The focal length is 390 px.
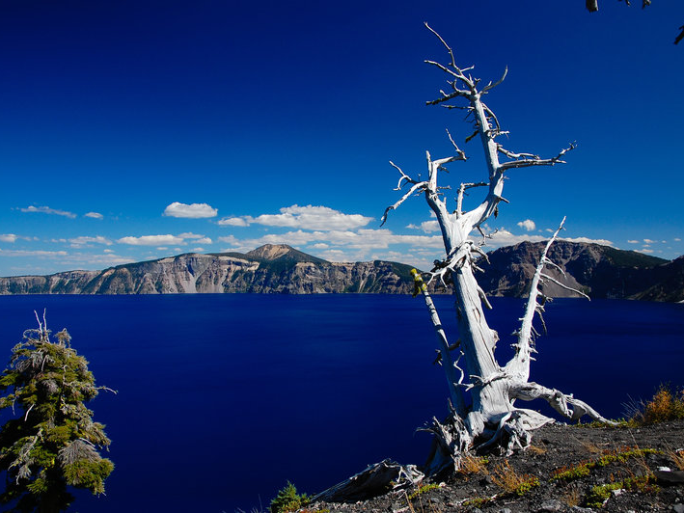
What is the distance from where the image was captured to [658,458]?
503cm

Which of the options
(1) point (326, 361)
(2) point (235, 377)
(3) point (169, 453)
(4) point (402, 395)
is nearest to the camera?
(3) point (169, 453)

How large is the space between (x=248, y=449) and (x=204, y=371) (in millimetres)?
31553

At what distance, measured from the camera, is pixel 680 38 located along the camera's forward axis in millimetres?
2726

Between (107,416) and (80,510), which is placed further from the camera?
(107,416)

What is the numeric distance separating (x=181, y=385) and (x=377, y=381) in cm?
2604

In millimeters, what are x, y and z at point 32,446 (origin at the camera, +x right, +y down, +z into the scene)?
(-11276, 6951, 14201)

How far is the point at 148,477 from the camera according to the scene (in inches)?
1088

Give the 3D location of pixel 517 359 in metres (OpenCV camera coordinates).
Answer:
(3.13, 1.83, 6.93)

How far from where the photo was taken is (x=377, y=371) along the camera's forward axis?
5614cm

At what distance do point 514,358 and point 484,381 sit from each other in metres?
0.88

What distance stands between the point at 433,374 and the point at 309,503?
1842 inches

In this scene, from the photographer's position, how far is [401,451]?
29.5m

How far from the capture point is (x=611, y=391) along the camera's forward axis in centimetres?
4179

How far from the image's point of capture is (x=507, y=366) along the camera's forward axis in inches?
269

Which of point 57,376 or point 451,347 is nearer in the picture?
point 451,347

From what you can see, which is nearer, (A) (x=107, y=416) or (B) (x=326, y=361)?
(A) (x=107, y=416)

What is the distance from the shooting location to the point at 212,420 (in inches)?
1503

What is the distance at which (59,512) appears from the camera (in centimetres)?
1607

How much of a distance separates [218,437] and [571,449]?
34048 mm

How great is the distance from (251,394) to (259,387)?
340 cm

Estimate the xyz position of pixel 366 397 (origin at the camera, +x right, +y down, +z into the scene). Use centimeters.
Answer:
(274, 1598, 4392)

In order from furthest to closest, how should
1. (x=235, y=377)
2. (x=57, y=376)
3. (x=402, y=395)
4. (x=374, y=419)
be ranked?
(x=235, y=377), (x=402, y=395), (x=374, y=419), (x=57, y=376)
